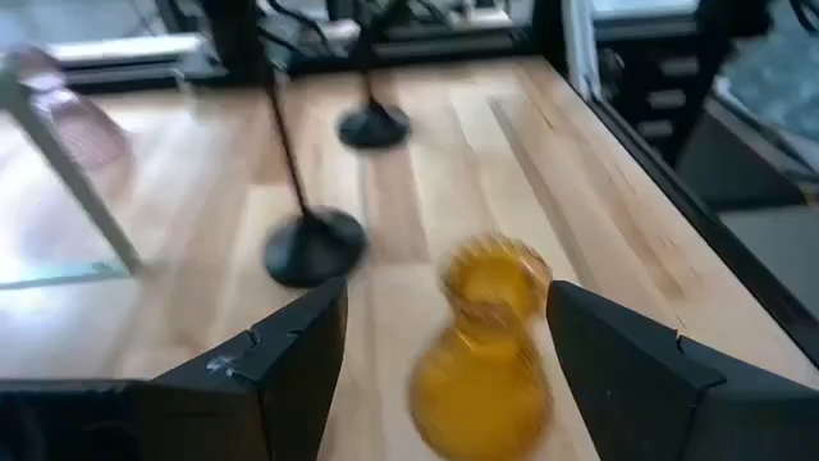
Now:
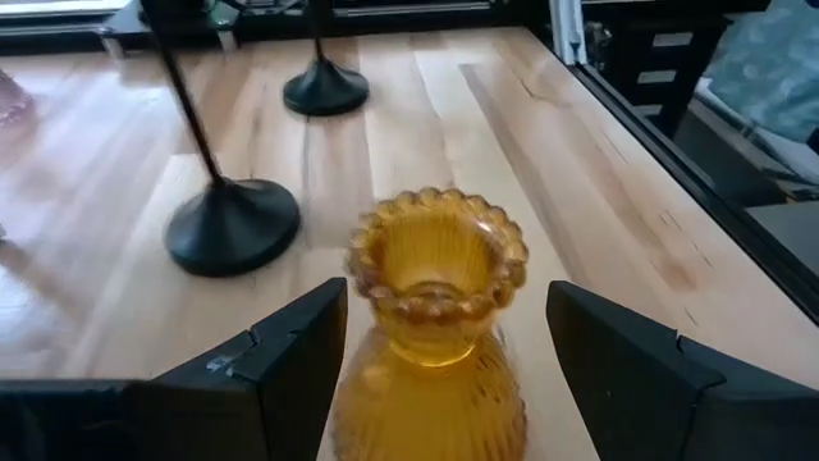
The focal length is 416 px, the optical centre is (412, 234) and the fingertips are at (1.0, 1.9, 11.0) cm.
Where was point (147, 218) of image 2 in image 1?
[243, 240]
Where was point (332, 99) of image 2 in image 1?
[381, 134]
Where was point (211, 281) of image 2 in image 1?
[300, 290]
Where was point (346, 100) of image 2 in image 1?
[392, 135]
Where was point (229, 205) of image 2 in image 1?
[312, 230]
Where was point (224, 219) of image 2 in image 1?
[308, 241]
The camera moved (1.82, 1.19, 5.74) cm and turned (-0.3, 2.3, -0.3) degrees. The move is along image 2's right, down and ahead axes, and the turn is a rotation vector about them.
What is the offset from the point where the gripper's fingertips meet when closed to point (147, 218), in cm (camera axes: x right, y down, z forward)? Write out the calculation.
In image 1: (243, 240)
Lens distortion: small
With the camera's turn undone = (243, 240) rotated by (0.3, -2.3, 0.3) degrees = (223, 237)
Disparity in x = 223 - 147 = 76 px
Pixels from centre = 223 - 412 = -189 px
Depth = (focal length × move right - pixels from centre × move ahead) / disparity = (416 × 1.82 - (-189) × 5.74) / 76 = (757.12 - (-1084.86)) / 76 = 1841.98 / 76 = 24.2 cm
Right of the camera = (x - centre x) × depth / focal length = (147 - 412) × 24.2 / 416 = -15.4 cm
Down from the camera = (y - centre y) × depth / focal length = (218 - 234) × 24.2 / 416 = -0.9 cm
From the fingertips = (right, down, depth) - fingertips = (-15.4, -0.9, 24.2) - (1.0, 1.9, 11.0) = (-16.4, -2.8, 13.2) cm
If I closed now, would that point be between the fingertips? no
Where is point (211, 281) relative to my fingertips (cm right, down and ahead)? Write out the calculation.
In image 1: (300, 290)
Lens distortion: small
With the camera's turn undone = (300, 290) rotated by (0.3, -2.3, 0.3) degrees = (282, 288)
Disparity in x = 282 - 211 = 71 px
Pixels from centre = 282 - 412 = -130 px
Depth = (focal length × move right - pixels from centre × move ahead) / disparity = (416 × 1.82 - (-130) × 5.74) / 71 = (757.12 - (-746.2)) / 71 = 1503.32 / 71 = 21.2 cm
Right of the camera = (x - centre x) × depth / focal length = (211 - 412) × 21.2 / 416 = -10.2 cm
Down from the camera = (y - centre y) × depth / focal length = (281 - 234) × 21.2 / 416 = 2.4 cm
From the fingertips = (right, down, depth) - fingertips = (-10.2, 2.4, 21.2) - (1.0, 1.9, 11.0) = (-11.2, 0.5, 10.2) cm
If I closed now, would that point be between the fingertips? no
